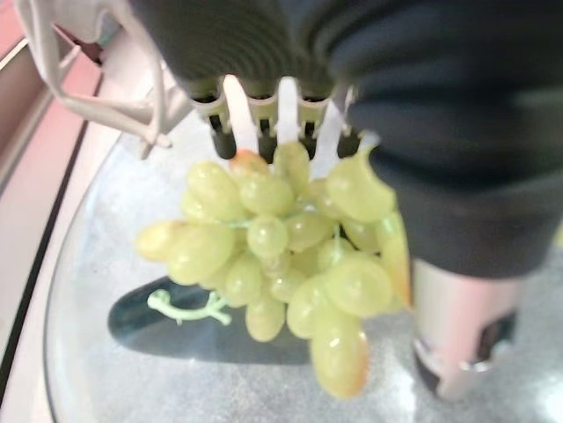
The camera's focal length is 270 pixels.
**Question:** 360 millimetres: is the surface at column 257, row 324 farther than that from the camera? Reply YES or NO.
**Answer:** NO.

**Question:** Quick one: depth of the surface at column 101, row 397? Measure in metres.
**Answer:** The camera is 0.199 metres from the surface at column 101, row 397.

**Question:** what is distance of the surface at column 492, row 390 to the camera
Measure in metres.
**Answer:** It's roughly 0.120 metres from the lens.

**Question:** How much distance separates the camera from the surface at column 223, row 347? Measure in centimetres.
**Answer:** 19.2 centimetres or so.

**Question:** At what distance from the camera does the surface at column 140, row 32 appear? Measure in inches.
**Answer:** 11.4 inches, roughly.

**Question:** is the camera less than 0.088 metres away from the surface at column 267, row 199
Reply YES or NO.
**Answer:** NO.

